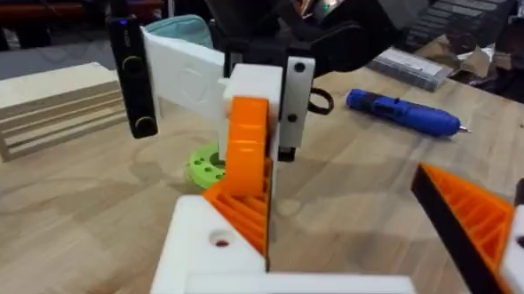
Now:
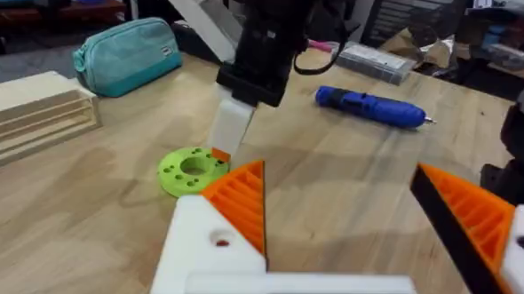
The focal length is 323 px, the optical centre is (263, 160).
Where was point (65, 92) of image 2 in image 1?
[106, 82]
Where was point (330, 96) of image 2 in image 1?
[362, 99]
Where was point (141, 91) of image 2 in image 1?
hidden
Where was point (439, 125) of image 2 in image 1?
[474, 135]
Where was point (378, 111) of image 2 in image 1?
[410, 117]
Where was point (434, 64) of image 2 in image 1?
[472, 72]
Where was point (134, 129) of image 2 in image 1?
[168, 121]
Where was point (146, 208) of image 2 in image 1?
[176, 197]
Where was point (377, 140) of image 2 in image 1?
[407, 147]
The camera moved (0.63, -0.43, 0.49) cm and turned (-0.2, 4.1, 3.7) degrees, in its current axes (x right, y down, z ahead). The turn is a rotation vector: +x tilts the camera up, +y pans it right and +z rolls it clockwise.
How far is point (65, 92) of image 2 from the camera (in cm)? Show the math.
Same point in image 1: (106, 82)
Lens distortion: small
Without the rotation = (106, 82) rotated by (0.2, -4.1, -3.7) degrees = (71, 89)
Shift in x = 71 − 65 = 6 px, too small to triangulate
Depth by eye ≈ 45.3 cm
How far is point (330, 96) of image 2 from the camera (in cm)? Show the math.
Same point in image 1: (362, 99)
Lens distortion: small
Without the rotation = (362, 99) rotated by (0.2, -4.1, -3.7) degrees = (333, 94)
Shift in x = 333 − 330 = 3 px, too small to triangulate
Depth by eye ≈ 62.2 cm
